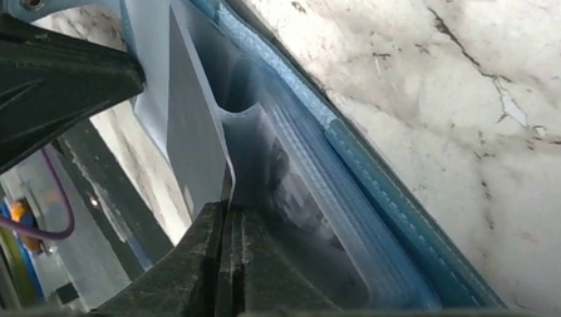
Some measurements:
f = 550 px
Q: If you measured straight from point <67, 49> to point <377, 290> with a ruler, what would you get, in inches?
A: 5.7
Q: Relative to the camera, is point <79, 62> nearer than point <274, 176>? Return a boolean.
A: false
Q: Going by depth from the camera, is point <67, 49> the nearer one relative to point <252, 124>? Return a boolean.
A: false
